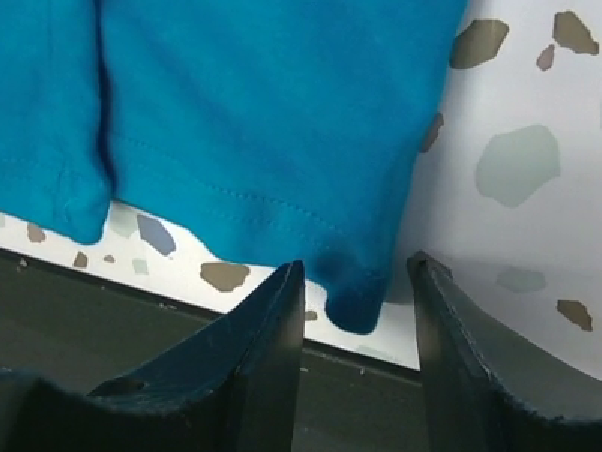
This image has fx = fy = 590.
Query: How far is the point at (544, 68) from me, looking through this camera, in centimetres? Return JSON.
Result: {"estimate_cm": 11.1}
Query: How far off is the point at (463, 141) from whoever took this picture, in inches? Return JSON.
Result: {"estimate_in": 5.0}
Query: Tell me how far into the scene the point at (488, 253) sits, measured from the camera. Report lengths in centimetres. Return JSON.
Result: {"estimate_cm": 13.7}
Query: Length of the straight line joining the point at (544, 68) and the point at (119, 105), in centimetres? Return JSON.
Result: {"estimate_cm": 11.1}
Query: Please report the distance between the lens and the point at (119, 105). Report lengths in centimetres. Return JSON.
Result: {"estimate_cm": 16.5}
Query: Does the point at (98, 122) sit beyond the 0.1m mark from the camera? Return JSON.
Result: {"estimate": true}
